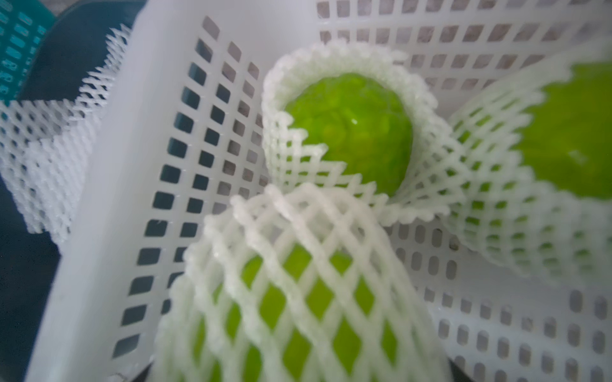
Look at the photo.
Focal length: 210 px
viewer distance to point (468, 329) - 4.8 in
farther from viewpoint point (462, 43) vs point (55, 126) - Point (55, 126)
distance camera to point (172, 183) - 3.4 in
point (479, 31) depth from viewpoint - 4.0 in
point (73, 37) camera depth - 6.7 in
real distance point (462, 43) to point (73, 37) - 10.8 in
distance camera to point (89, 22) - 6.6 in
